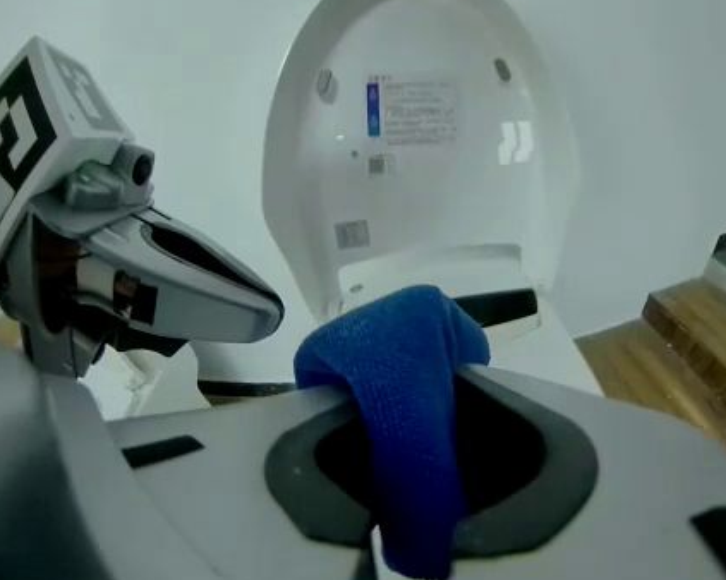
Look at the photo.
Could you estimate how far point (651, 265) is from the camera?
Roughly 49.9cm

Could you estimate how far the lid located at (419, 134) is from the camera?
Roughly 33.1cm

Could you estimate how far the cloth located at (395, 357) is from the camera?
Roughly 8.5cm

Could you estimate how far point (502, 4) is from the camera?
Roughly 19.0cm

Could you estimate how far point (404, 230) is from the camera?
Roughly 39.2cm

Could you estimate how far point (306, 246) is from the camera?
Roughly 40.5cm

